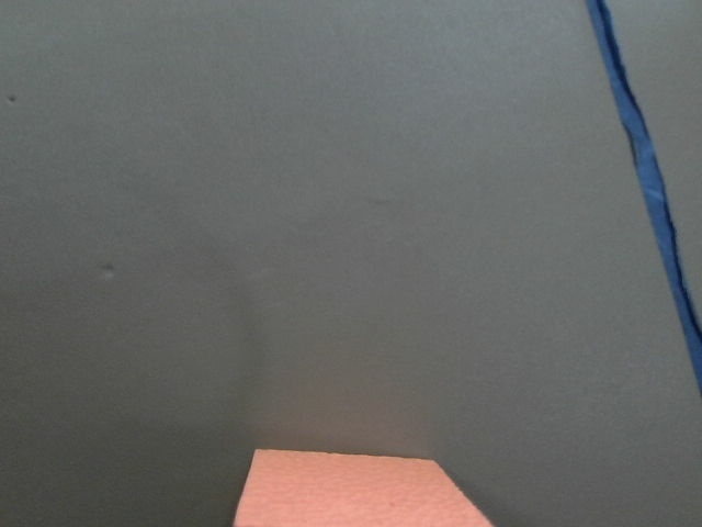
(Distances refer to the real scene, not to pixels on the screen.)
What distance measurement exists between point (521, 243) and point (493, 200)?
19 mm

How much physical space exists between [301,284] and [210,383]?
0.150 feet

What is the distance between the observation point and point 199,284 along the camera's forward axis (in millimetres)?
176

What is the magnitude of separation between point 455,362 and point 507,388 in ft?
0.070

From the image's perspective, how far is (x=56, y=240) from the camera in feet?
0.564

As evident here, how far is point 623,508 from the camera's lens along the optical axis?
0.187 metres

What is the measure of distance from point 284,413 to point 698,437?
156 mm

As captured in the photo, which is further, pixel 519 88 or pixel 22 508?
pixel 519 88

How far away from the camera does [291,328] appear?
0.586 ft

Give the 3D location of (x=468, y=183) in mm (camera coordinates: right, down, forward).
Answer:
(44, -31, 191)

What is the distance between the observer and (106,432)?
169 millimetres

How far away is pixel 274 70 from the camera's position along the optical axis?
7.33 inches

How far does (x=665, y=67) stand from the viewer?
204 mm

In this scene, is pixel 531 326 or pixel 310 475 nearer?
pixel 310 475

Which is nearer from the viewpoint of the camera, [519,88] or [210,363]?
[210,363]

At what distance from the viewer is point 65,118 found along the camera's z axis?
175 millimetres

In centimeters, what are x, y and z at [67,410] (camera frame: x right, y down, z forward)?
(-9.4, 4.7, 16.8)

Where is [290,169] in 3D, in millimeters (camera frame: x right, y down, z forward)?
(-22, -35, 184)

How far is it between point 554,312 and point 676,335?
0.050 m

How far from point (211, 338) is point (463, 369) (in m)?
0.090

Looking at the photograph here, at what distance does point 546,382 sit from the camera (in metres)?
0.188
